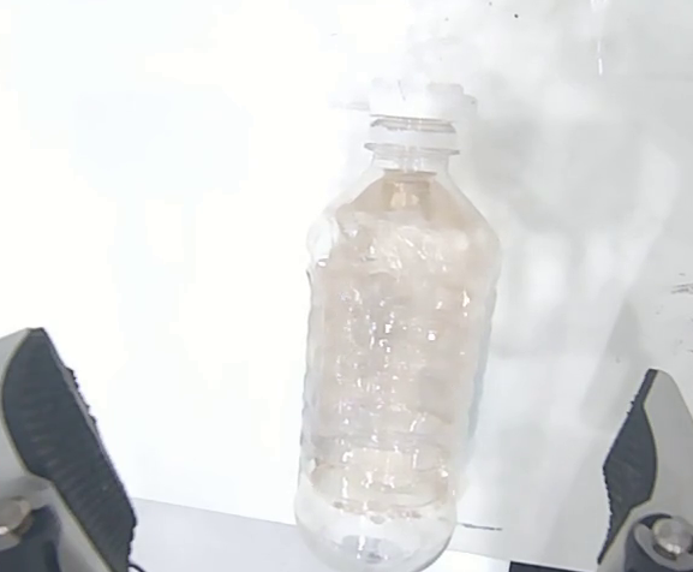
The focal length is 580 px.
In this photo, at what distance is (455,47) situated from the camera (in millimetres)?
216

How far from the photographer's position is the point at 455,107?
0.616 feet

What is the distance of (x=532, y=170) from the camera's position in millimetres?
223

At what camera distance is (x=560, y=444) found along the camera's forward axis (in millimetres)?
251

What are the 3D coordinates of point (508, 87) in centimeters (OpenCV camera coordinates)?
(5.9, -7.3, 21.7)

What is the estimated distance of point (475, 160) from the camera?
22.5 centimetres

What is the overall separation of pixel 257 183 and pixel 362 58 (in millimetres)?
63

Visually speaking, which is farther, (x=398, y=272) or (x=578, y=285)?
(x=578, y=285)

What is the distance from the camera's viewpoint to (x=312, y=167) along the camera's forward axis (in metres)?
0.236

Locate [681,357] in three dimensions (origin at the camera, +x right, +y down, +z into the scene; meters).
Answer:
(0.139, 0.029, 0.232)

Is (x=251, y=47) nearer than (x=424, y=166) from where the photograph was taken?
No

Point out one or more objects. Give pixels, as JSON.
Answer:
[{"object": "clear plastic bottle", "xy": [394, 356]}]

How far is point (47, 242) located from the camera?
26.6 cm

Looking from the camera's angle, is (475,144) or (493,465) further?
(493,465)

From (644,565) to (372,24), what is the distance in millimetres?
198

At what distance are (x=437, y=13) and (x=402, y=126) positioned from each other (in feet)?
0.190

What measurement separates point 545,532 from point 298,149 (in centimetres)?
21.0

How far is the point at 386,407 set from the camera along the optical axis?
0.652 feet
